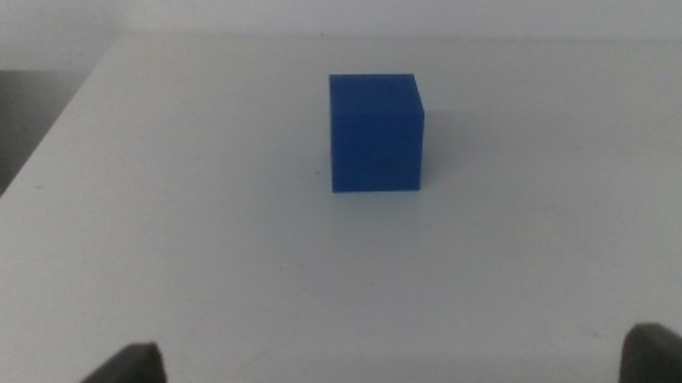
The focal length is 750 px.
Question: How far does the camera sit from the blue cube at 377,132?
A) 24.4 in B) 16.1 in
Answer: B)

Question: From where this photo was taken, how far away is point 89,42?
A) 38.9 in B) 59.8 in C) 16.4 in D) 25.3 in
Answer: D)

Question: How much distance separates the camera from point 312,367?
A) 9.0 in B) 17.9 in C) 12.7 in
Answer: C)

Question: Find the depth of point 435,372.
A) 12.5 in B) 8.6 in
Answer: A)

Question: Along the viewing direction, how far away is point 610,53?
A) 23.5 in B) 16.1 in C) 50.3 in D) 34.4 in
Answer: A)

